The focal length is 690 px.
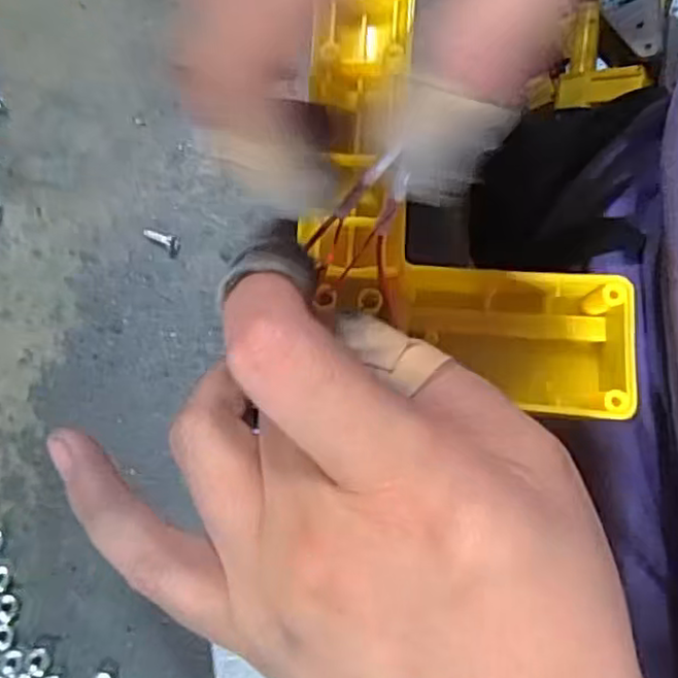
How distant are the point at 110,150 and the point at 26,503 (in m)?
0.131

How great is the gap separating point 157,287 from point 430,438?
14.0cm

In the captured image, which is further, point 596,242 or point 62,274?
point 596,242

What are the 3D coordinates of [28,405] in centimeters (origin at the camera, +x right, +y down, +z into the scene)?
(-10.4, 2.2, 22.9)

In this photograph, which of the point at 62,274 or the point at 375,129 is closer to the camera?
the point at 375,129

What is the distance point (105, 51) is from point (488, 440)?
0.223 meters

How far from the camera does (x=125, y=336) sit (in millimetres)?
237

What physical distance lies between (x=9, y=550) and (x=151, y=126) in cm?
15.8

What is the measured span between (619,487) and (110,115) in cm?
24.4

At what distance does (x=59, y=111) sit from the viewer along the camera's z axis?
264mm

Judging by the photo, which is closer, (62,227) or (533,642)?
(533,642)

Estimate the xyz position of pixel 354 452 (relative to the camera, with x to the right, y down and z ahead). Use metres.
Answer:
(0.003, 0.021, 0.132)

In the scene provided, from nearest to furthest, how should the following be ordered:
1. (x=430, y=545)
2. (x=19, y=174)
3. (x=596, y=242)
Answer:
(x=430, y=545)
(x=19, y=174)
(x=596, y=242)

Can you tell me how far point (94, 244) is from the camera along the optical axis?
0.246 metres

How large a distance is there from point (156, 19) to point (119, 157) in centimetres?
6.5

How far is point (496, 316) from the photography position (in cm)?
22.6

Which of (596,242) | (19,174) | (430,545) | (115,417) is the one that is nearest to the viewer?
(430,545)

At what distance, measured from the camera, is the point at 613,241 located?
28.6cm

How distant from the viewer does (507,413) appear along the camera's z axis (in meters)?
0.165

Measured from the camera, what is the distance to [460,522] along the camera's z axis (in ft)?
0.437

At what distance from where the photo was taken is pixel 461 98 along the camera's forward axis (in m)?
0.137

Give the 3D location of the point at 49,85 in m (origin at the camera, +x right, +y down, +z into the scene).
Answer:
(-0.116, -0.102, 0.268)

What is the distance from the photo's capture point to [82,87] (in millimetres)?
268
